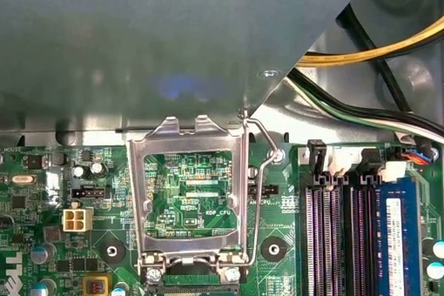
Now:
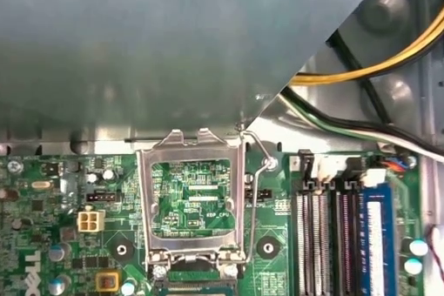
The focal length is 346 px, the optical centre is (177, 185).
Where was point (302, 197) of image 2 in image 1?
[312, 193]
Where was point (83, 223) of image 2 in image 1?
[68, 222]
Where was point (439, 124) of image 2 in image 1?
out of view
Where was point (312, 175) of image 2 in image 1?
[324, 169]
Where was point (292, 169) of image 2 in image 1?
[300, 162]
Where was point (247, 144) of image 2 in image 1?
[251, 134]
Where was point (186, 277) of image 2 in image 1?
[183, 281]
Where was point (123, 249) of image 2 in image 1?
[113, 250]
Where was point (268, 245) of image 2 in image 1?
[274, 247]
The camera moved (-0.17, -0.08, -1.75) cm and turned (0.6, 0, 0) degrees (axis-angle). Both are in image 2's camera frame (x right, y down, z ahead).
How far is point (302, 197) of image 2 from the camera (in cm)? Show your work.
Match in image 1: (312, 193)
Lens distortion: small
With the camera's turn undone = (312, 193) rotated by (-0.6, 0, 0) degrees = (312, 197)
Parallax in x = 312 - 302 = 10 px
Pixels from centre = 312 - 177 = 135 px
Depth = (focal length × move right - pixels from centre × move ahead) / parallax = (346 × (-0.17) - 135 × (-1.75)) / 10 = (-58.82 - (-236.25)) / 10 = 177.43 / 10 = 17.7 cm
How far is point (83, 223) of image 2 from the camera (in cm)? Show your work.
Match in image 1: (68, 222)
Lens distortion: small
With the camera's turn undone = (68, 222) rotated by (-0.6, 0, 0) degrees = (68, 226)
Parallax in x = 68 - 83 = -15 px
Pixels from centre = 68 - 177 = -109 px
Depth = (focal length × move right - pixels from centre × move ahead) / parallax = (346 × (-0.17) - (-109) × (-1.75)) / (-15) = (-58.82 - 190.75) / (-15) = -249.57 / (-15) = 16.6 cm
